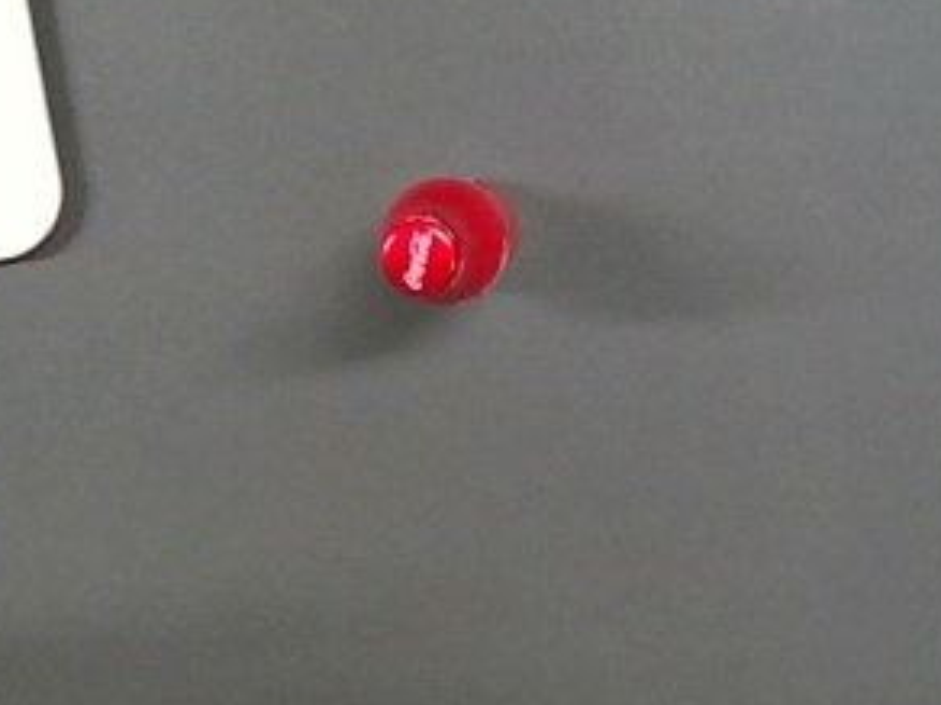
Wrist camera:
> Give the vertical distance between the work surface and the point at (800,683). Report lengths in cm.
0.0 cm
